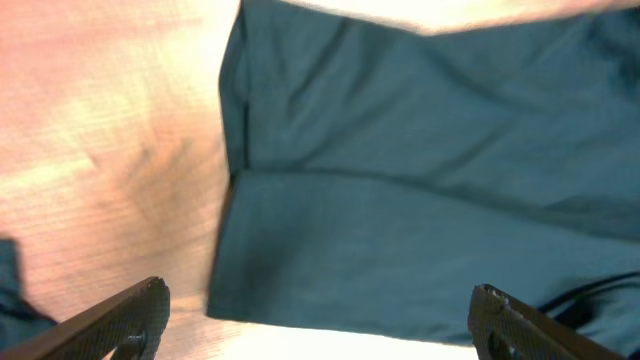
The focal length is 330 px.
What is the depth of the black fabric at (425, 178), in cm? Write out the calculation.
Real size ~ 27.1 cm
Opposite edges: (422, 339), (429, 37)
Size in pixels = sqrt((429 - 422)**2 + (339 - 37)**2) = 302 px
Distance from the camera = focal length * real size / size in pixels = 330 * 27.1 / 302 = 29.6 cm
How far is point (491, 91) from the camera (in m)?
0.288
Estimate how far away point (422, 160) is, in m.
0.283
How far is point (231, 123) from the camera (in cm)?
25.1
